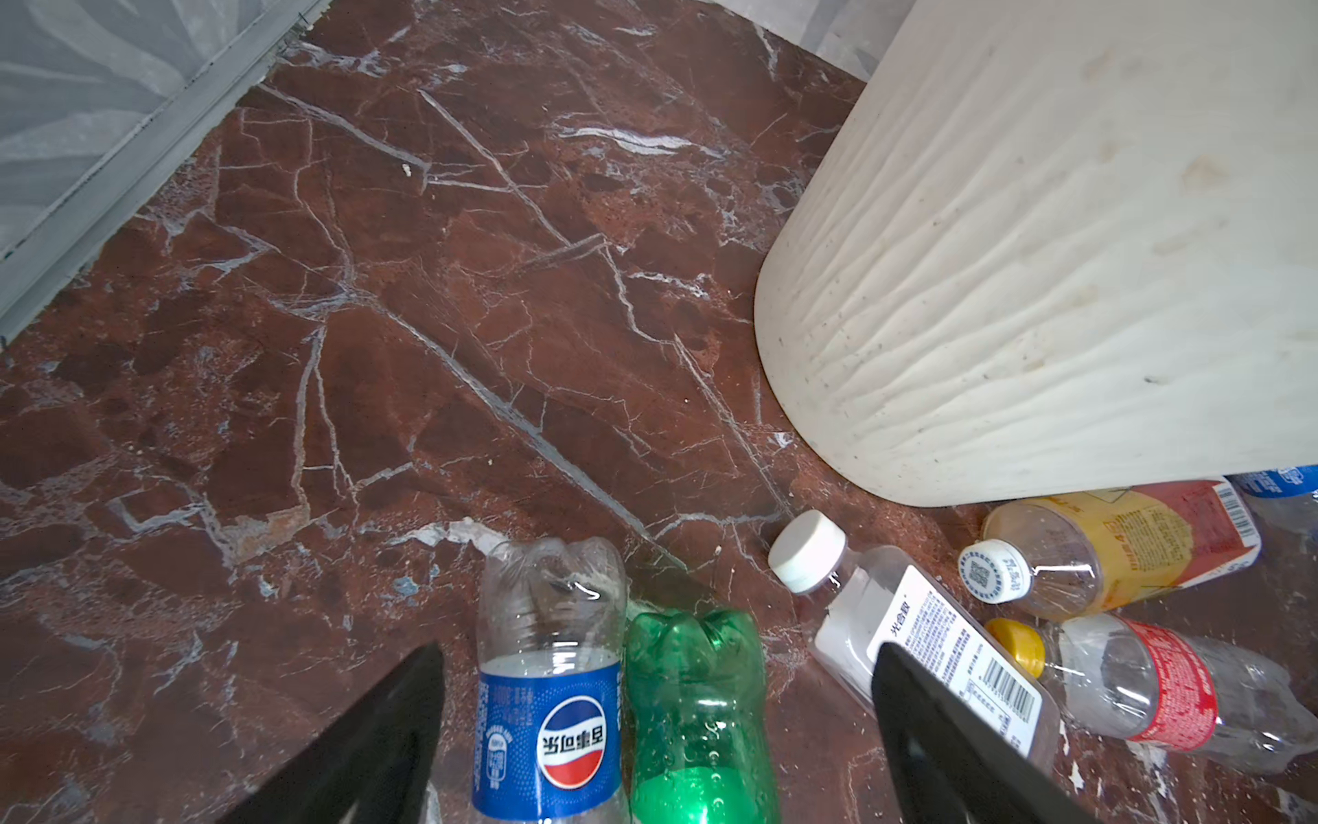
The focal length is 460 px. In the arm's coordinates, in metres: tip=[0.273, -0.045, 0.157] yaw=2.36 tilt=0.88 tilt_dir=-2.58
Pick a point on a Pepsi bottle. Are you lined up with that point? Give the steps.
Pepsi bottle: pixel (548, 722)
Where the gripper would land, going straight down: (587, 645)
Gap right in the image ≈ -0.013 m
Gap up in the image ≈ -0.023 m
Image right, in the arm's axes = (cos(yaw), sin(yaw)) = (cos(2.36), sin(2.36)) = (-0.710, 0.704)
Image up, in the arm's axes = (-sin(yaw), cos(yaw)) = (-0.704, -0.710)
Move = gap right · image right + gap up · image up = -0.013 · (-0.710, 0.704) + (-0.023) · (-0.704, -0.710) = (0.025, 0.007) m
Goal = tip + move = (0.273, -0.045) + (0.025, 0.007) = (0.298, -0.038) m
Distance to move = √(0.025² + 0.007²) = 0.026 m
Lined up (within 0.02 m)? 0.026 ≥ 0.02, so no
